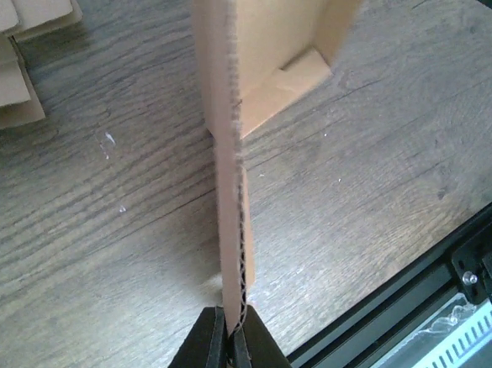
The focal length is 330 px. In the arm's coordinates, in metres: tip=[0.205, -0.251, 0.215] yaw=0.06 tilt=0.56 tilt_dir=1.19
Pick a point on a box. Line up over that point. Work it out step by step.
Box: pixel (282, 52)
Going straight down, the gripper lands at: (168, 258)
Offset right in the picture ≈ 0.098 m
Offset up in the picture ≈ 0.187 m
Picture right, in the arm's axes = (cos(yaw), sin(yaw)) = (cos(0.06), sin(0.06)) = (0.998, 0.060)
Picture up, in the arm's axes = (-sin(yaw), cos(yaw)) = (-0.060, 0.998)
Move = offset right · picture right + offset up · picture up = 0.098 · (0.998, 0.060) + 0.187 · (-0.060, 0.998) = (0.087, 0.193) m
Goal = tip + move = (0.205, -0.251) + (0.087, 0.193) = (0.292, -0.058) m
Length of the move = √(0.087² + 0.193²) = 0.212 m
Lined up to begin with (within 0.02 m)? 0.212 ≥ 0.02, so no
